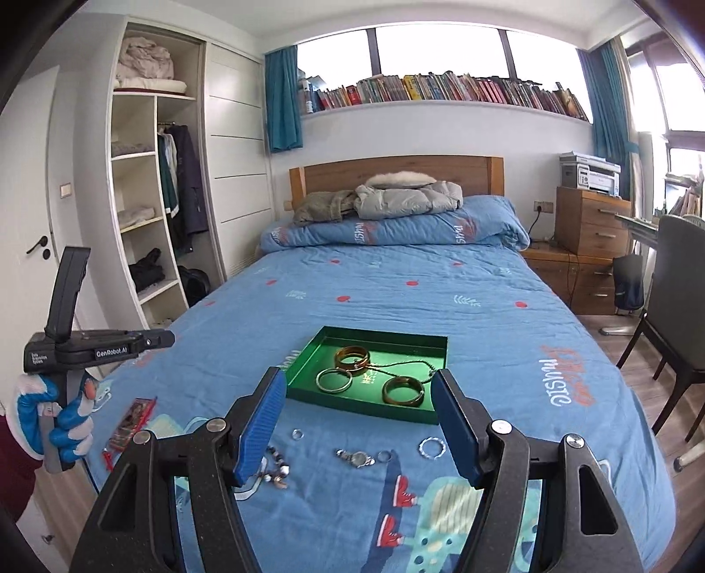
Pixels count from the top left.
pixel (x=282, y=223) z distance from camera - 1.7 m.
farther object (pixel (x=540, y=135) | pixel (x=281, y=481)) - Pixel (x=540, y=135).
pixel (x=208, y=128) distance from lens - 1.3 m.
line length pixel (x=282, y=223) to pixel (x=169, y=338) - 1.5 m.
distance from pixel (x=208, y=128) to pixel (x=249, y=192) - 0.6 m.
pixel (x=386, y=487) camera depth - 0.3 m.
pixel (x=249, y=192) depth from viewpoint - 1.8 m.
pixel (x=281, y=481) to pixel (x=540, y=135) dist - 2.3 m.
